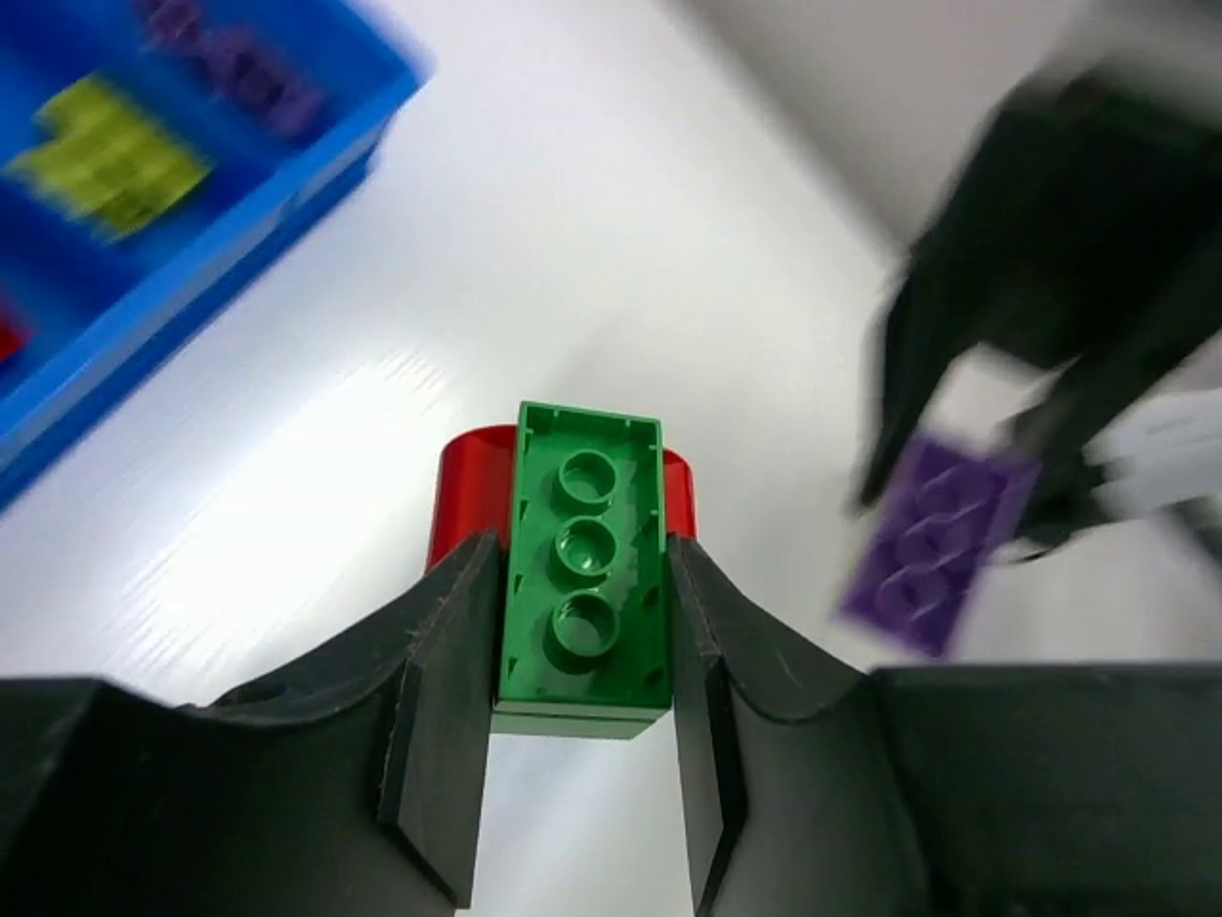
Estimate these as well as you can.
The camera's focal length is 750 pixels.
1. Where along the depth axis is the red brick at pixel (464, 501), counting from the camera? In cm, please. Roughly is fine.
The red brick at pixel (464, 501) sits about 16cm away.
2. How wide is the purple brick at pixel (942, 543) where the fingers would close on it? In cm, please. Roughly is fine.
My estimate is 3cm.
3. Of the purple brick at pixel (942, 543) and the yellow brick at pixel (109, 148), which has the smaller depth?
Should be the purple brick.
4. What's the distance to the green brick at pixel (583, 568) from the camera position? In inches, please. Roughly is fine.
The depth is 6in.
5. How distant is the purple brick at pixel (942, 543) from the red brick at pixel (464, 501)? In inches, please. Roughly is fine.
Estimated: 5in.
